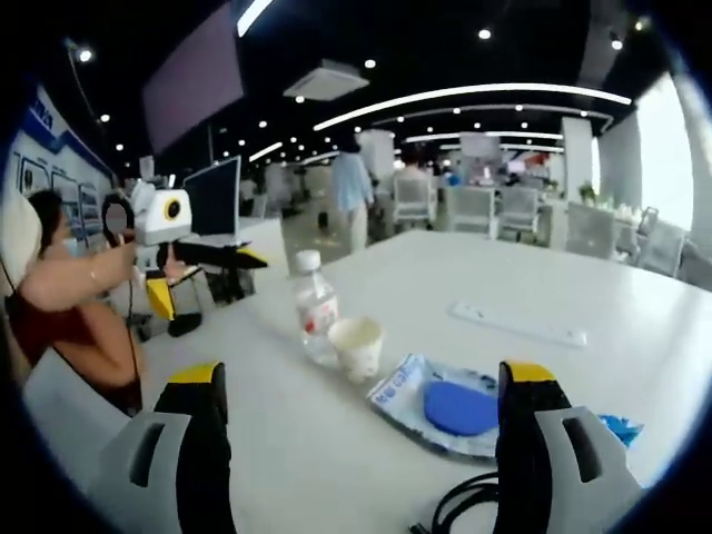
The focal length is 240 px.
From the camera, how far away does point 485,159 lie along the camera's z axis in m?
2.669

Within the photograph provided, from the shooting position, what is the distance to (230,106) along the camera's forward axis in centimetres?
43.0

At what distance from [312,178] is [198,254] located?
5173 millimetres

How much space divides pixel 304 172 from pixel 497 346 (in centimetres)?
534.0

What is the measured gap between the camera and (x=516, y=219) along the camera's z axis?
2.317 metres

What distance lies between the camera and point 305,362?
0.349 m

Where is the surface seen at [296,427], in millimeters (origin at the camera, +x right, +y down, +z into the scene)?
(-78, 202, 231)

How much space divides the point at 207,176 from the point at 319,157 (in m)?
4.880

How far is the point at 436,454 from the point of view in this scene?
0.594 ft

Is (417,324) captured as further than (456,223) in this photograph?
No

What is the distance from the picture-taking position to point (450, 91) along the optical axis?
295.8 centimetres

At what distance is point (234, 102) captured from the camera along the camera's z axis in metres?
0.418

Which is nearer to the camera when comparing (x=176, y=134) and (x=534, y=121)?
(x=176, y=134)

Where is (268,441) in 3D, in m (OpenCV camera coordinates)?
(-0.110, 0.213, 0.207)

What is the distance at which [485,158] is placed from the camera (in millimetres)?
2655

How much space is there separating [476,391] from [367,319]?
17.9cm

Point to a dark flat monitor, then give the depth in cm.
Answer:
(211, 198), 60.6 cm

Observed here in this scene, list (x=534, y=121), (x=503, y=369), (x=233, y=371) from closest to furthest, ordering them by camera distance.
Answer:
(x=503, y=369), (x=233, y=371), (x=534, y=121)
